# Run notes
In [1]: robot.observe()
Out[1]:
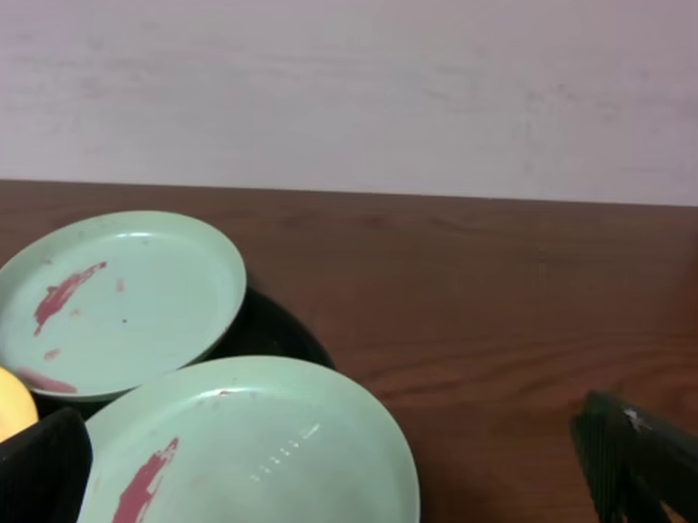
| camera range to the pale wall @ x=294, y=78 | 515mm |
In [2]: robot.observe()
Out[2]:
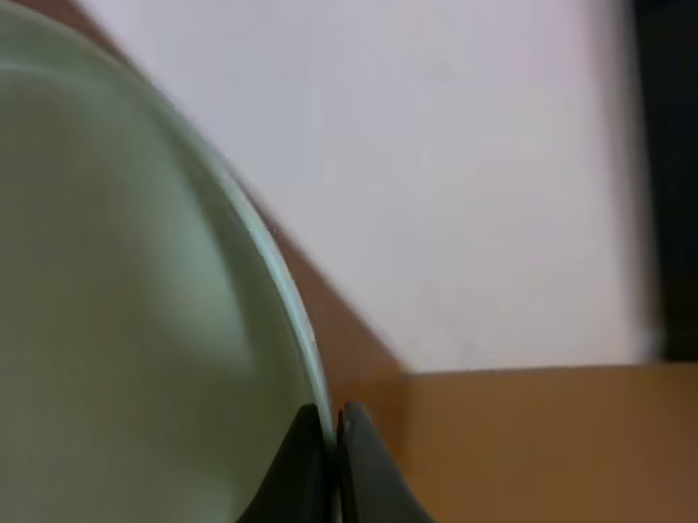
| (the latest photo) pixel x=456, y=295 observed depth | 710mm |
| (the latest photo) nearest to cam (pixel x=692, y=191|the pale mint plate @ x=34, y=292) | the pale mint plate @ x=34, y=292 |
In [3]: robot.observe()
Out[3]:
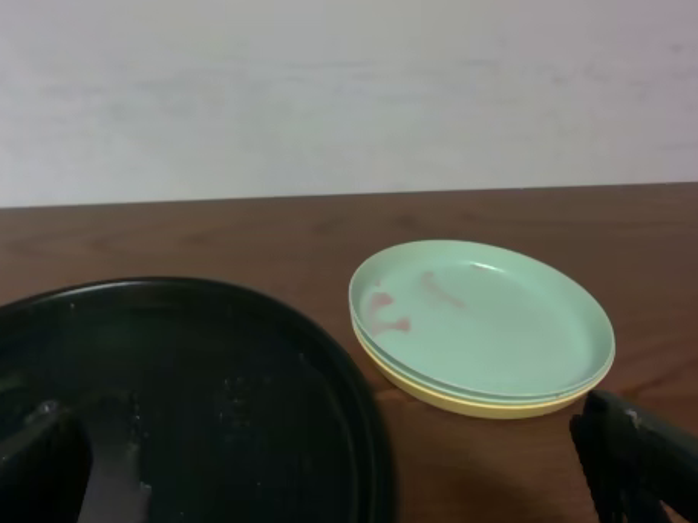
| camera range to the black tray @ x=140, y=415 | 308mm |
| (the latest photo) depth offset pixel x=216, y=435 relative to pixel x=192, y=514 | 44mm |
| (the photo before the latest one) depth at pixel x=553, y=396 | 781mm |
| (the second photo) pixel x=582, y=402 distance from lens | 758mm |
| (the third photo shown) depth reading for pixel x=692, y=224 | 557mm |
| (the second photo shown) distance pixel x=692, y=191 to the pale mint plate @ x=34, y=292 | 615mm |
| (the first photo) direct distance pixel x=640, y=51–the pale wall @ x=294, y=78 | 357mm |
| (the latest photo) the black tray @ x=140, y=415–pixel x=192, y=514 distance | 83mm |
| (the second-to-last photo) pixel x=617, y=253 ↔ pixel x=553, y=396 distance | 275mm |
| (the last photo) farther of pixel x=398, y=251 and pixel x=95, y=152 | pixel x=95, y=152 |
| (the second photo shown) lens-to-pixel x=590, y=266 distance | 637mm |
